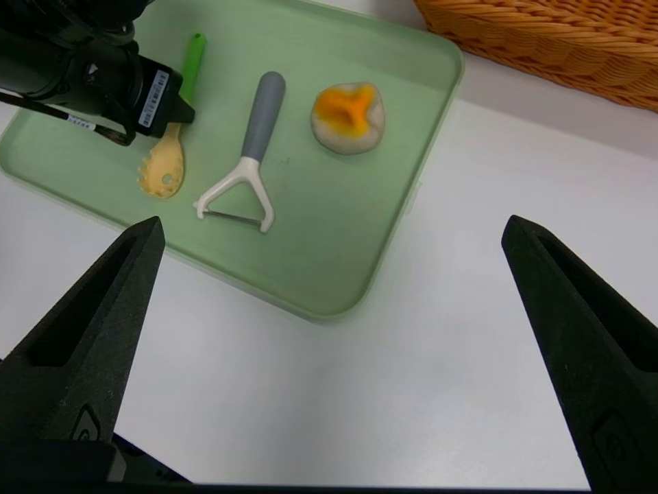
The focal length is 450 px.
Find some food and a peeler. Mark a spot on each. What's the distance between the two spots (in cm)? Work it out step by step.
Food: pixel (349, 105), depth ≈ 34.1 cm
Peeler: pixel (273, 86), depth ≈ 38.5 cm
Gap across the image ≈ 6.8 cm
Depth gap = 38.5 - 34.1 = 4.4 cm
Straight-line distance = √(gap across the image² + depth gap²) = √(6.8² + 4.4²) = 8.1 cm
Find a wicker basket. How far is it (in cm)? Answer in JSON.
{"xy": [632, 50], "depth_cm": 27.6}
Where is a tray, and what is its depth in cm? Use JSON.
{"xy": [306, 266], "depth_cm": 35.5}
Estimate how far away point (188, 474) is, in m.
0.325
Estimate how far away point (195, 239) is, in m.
0.377
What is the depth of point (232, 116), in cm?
40.7
